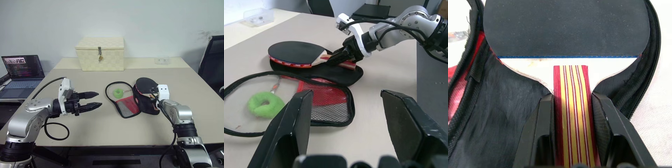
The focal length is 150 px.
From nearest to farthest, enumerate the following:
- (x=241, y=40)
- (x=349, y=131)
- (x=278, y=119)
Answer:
(x=278, y=119)
(x=349, y=131)
(x=241, y=40)

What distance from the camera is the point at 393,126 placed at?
0.085 meters

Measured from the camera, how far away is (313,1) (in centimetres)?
94.6

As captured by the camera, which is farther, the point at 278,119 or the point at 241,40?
the point at 241,40

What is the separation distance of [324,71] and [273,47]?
0.591 ft

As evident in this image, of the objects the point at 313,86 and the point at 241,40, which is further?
the point at 241,40

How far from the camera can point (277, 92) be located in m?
0.344

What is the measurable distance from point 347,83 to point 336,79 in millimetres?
28

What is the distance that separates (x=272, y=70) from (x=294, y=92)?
0.395 ft

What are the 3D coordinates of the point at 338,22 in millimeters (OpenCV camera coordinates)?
(6, -141, 345)

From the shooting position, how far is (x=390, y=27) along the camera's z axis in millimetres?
308

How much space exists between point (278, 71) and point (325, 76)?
0.383 feet

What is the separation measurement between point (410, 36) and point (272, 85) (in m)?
0.329

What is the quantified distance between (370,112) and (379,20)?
0.197 meters

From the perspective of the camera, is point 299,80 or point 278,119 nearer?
point 278,119

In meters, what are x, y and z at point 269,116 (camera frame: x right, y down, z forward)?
(-0.125, 0.062, 0.285)

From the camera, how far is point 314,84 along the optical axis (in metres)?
0.351

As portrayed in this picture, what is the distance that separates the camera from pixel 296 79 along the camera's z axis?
380 millimetres

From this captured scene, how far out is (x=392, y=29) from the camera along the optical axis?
0.305 meters

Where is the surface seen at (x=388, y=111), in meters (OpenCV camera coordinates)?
(0.033, 0.017, 0.093)

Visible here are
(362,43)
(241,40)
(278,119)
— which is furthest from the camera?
(241,40)

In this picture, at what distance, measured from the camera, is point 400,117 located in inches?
2.98

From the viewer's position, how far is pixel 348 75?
1.246ft
